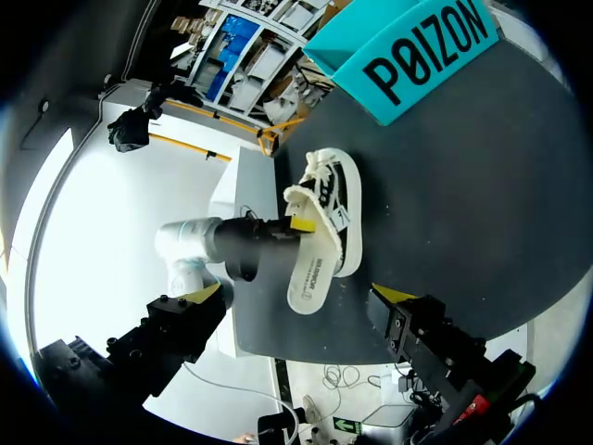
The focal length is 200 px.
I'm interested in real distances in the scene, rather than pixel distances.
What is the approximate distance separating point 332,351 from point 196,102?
2265 millimetres

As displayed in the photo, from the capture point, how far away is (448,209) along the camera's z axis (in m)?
0.212

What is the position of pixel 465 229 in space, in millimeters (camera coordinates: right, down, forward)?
(221, 12, 187)

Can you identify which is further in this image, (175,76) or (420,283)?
(175,76)

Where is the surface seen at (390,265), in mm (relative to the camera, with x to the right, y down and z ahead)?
(143, 70, 272)

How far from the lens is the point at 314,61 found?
297 millimetres

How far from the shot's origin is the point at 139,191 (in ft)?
4.279

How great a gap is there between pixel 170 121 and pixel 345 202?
2.251m

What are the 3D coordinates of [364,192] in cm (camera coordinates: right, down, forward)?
(12.4, -5.2, 34.6)

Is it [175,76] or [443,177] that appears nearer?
[443,177]

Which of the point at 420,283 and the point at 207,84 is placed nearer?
the point at 420,283

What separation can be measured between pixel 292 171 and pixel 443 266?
0.474 m

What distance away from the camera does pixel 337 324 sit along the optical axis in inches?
12.65

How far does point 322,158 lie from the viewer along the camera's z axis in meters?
0.375

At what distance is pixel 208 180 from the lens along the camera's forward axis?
1764 mm

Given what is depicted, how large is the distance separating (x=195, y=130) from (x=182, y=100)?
408 millimetres

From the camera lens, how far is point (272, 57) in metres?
1.434

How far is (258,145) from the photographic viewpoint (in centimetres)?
227.1

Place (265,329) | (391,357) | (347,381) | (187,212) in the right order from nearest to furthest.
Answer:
(391,357) < (265,329) < (347,381) < (187,212)

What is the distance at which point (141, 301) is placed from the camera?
1.021 m

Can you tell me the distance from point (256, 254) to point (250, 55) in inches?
91.96

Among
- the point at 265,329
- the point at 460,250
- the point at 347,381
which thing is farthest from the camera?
the point at 347,381

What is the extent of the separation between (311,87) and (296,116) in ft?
2.322
